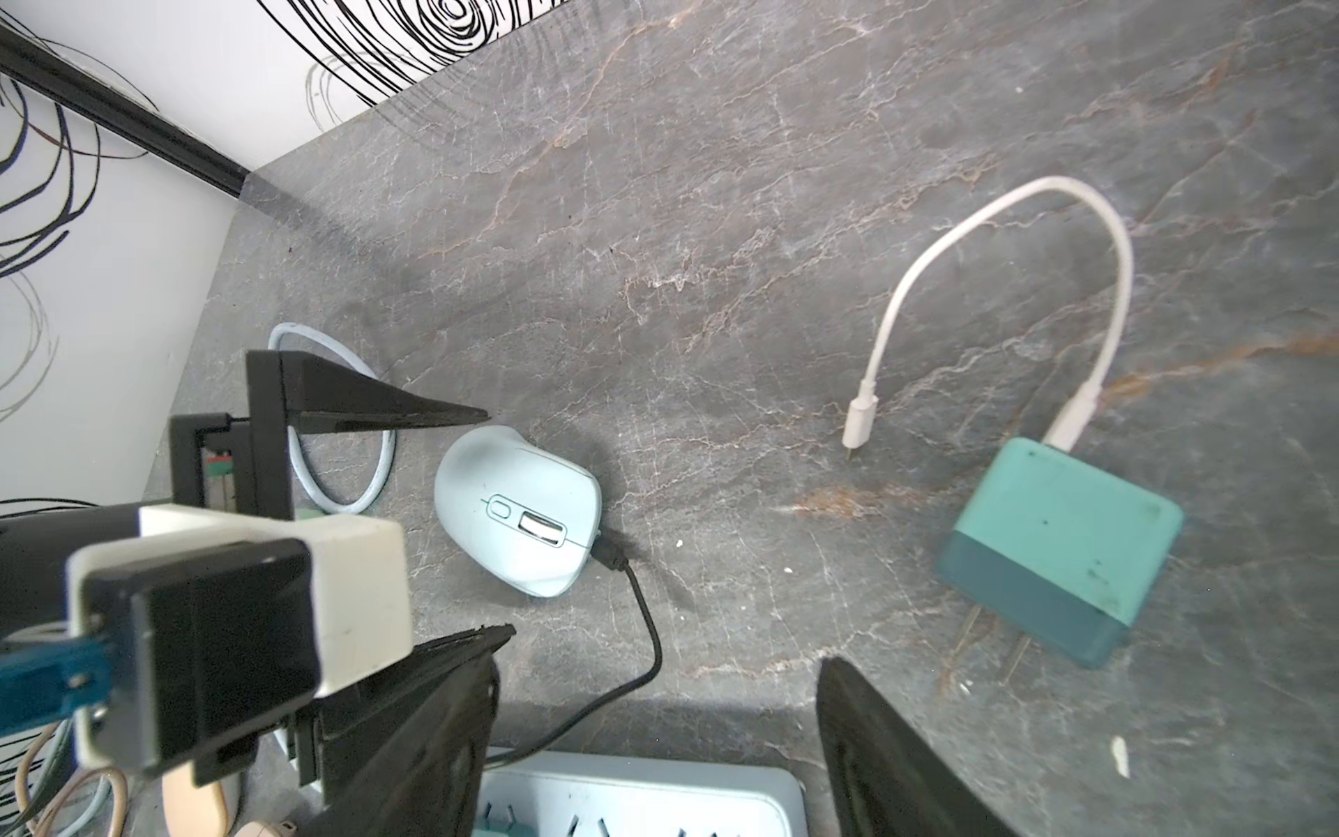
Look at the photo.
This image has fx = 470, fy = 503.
If the teal adapter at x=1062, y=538 were pushed sideways until it fit snugly against the wireless mouse, which way would it travel in the photo, left or right?
1) right
2) left

2) left

To push the teal adapter off the nearer of the photo's left and right edges, which side of it do I poke, left or right?
1) left
2) right

1) left

A robot ignoring depth compares the image sizes of the wireless mouse and the teal adapter. Would it underestimate or overestimate the true size of the wireless mouse relative to the teal adapter?
1) overestimate
2) underestimate

2) underestimate

Towing the wireless mouse and the teal adapter away from the lens together, is the teal adapter the trailing one?
1) no
2) yes

2) yes

